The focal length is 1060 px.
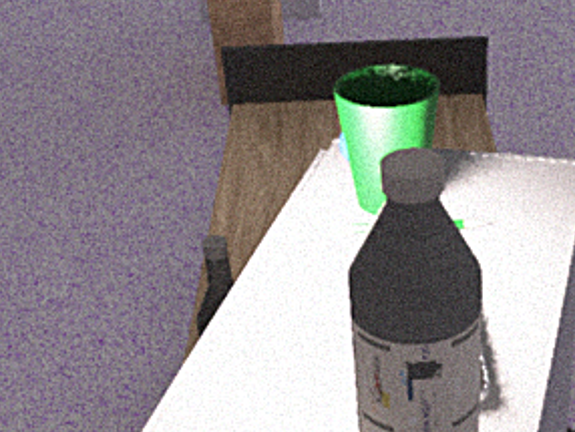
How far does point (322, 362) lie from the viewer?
0.680 meters

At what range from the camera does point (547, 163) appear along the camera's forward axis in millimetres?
877

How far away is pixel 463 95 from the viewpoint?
2.317 metres

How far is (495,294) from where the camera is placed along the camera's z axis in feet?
2.381

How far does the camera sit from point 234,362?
2.259ft

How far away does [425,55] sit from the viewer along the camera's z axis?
227.9 cm

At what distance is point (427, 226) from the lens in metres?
0.485

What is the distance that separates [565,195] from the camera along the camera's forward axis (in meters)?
0.831
